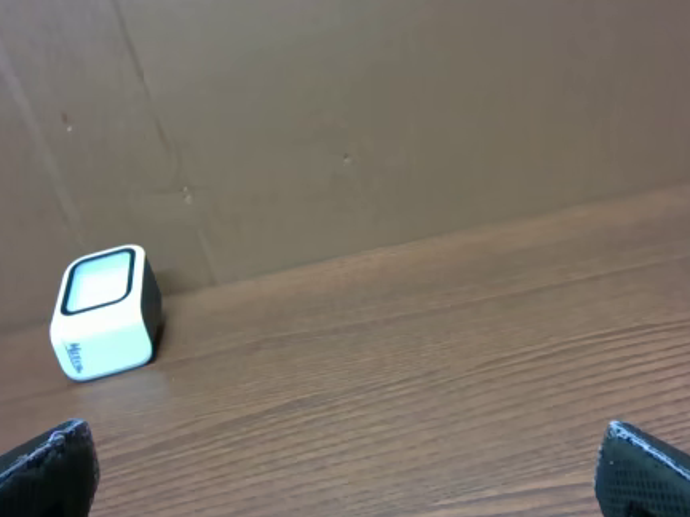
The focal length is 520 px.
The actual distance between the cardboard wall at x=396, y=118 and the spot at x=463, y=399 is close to 34.4 cm.
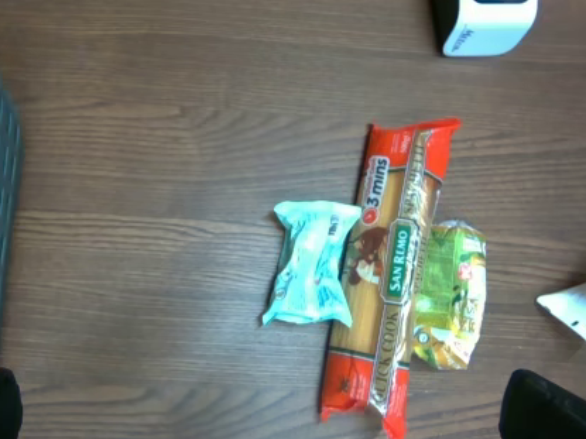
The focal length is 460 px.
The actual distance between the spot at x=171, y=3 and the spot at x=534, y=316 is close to 51.9 cm.
